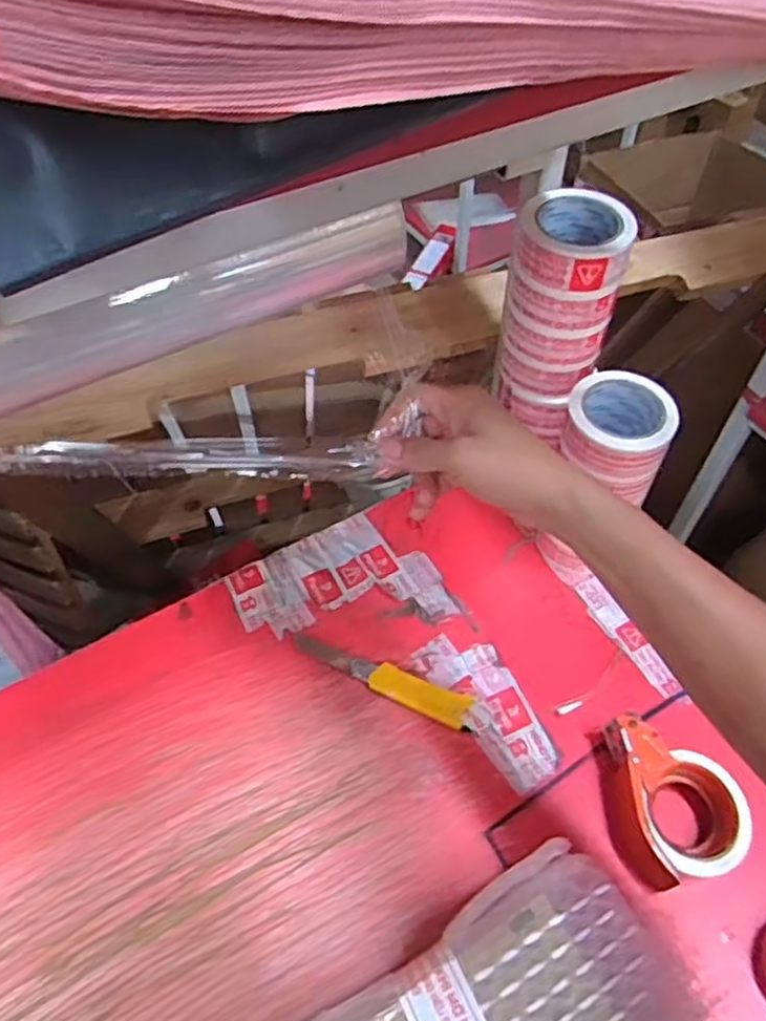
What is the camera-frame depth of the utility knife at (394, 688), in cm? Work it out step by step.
Edges: (292, 643), (471, 716)
True size parallel to the image plane ≈ 20.7 cm
Apparent size = √((471 − 292)² + (716 − 643)²) = 193 px
Focal length ≈ 710 px
Depth = focal length × true size ÷ apparent size = 710 × 20.7 ÷ 193 = 76.2 cm
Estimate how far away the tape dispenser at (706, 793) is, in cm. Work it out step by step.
Edges: (650, 726), (651, 890)
True size parallel to the image plane ≈ 15.8 cm
Apparent size = √((651 − 650)² + (890 − 726)²) = 164 px
Depth = focal length × true size ÷ apparent size = 710 × 15.8 ÷ 164 = 68.4 cm
